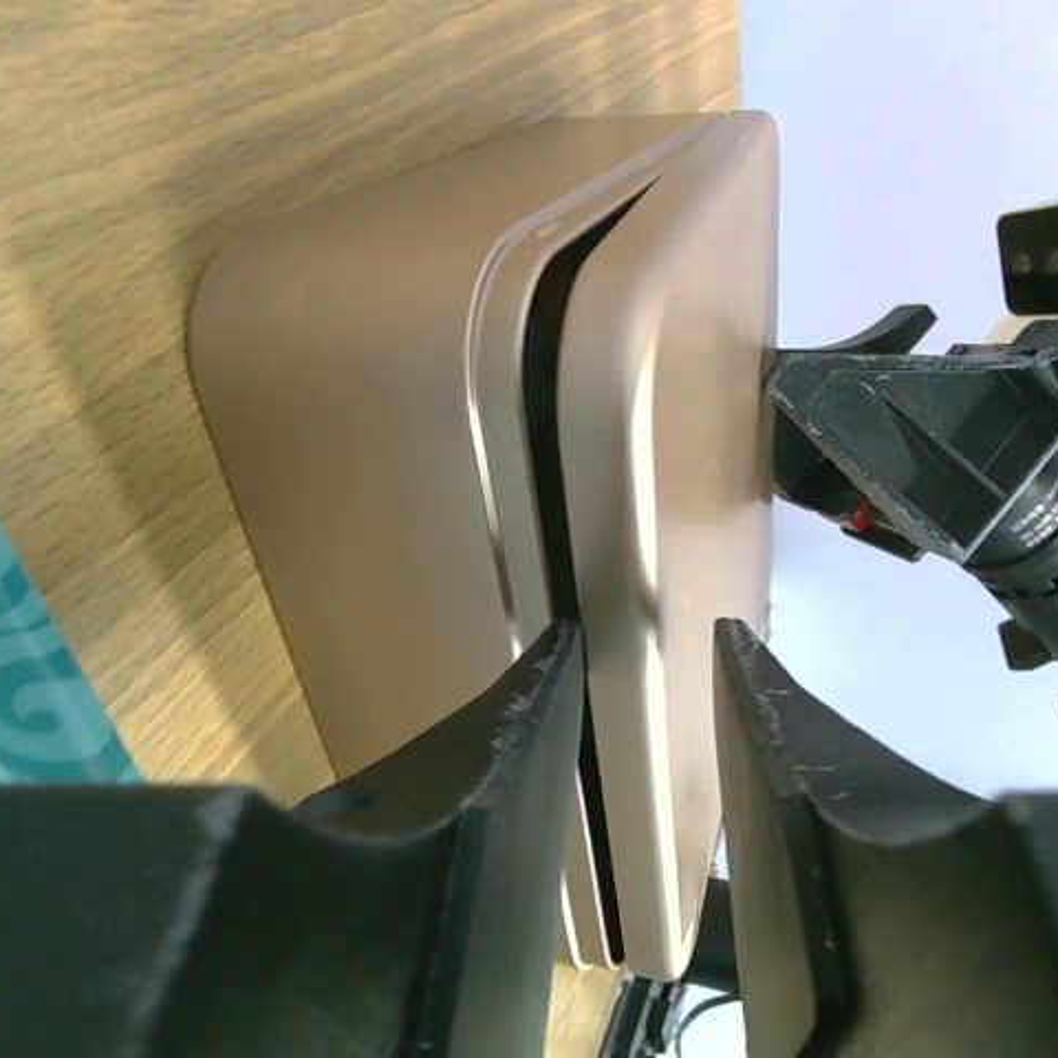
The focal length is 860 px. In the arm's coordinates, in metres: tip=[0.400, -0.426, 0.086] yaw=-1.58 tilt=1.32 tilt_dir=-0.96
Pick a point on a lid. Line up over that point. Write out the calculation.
Lid: pixel (666, 441)
Going straight down, the gripper lands at: (642, 638)
Gap right in the picture ≈ 0.002 m
Gap up in the picture ≈ 0.034 m
Picture right, in the arm's axes = (cos(yaw), sin(yaw)) = (cos(-1.58), sin(-1.58)) = (-0.009, -1.000)
Picture up, in the arm's axes = (-sin(yaw), cos(yaw)) = (1.000, -0.009)
Move = gap right × picture right + gap up × picture up = 0.002 × (-0.009, -1.000) + 0.034 × (1.000, -0.009) = (0.034, -0.002) m
Target = tip + move = (0.400, -0.426) + (0.034, -0.002) = (0.434, -0.428) m
Length of the move = √(0.034² + (-0.002)²) = 0.034 m
Already lined up (within 0.02 m)? 0.034 ≥ 0.02, so no
